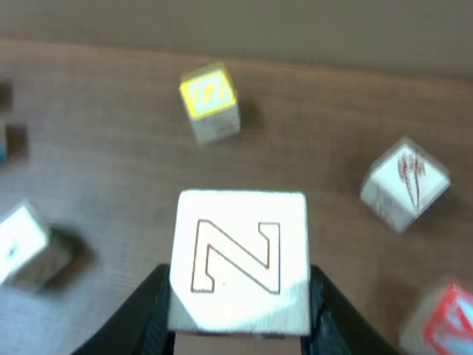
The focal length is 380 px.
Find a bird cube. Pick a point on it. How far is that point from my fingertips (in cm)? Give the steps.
Where the fingertips would meet: at (238, 283), depth ≈ 9.5 cm
Bird cube: at (407, 180), depth ≈ 19.6 cm
Ahead = object depth - fingertip depth = 19.6 - 9.5 = 10.1 cm
Right of the fingertips ≈ 8.8 cm
Down from the fingertips ≈ -1.6 cm
Straight-line distance = sqrt(ahead^2 + right^2 + down^2) = sqrt(10.1^2 + 8.8^2 + (-1.6)^2) = 13.5 cm
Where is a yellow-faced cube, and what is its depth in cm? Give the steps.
Pixel: (208, 92)
Edges: (199, 69), (222, 136)
Apparent size = sqrt((222 - 199)^2 + (136 - 69)^2) = 71 px
Physical size ≈ 4.6 cm
Depth = focal length * physical size / apparent size = 380 * 4.6 / 71 = 24.6 cm
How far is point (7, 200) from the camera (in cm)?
24.1
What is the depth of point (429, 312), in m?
0.17
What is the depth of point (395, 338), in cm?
18.8
